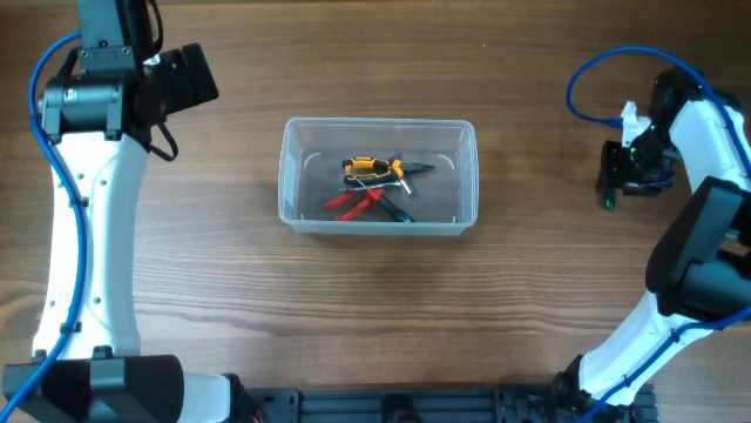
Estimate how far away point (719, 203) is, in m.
0.48
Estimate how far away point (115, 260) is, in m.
0.42
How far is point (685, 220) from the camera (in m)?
0.51
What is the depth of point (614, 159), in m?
0.82
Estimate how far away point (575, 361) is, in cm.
72.3
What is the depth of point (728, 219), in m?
0.48
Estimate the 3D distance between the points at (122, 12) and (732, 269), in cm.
61.1
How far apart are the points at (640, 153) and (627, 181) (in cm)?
5.1
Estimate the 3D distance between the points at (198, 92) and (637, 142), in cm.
60.5
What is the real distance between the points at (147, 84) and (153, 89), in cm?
1.3
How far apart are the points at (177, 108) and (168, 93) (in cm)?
5.2
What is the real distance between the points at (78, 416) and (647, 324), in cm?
54.6
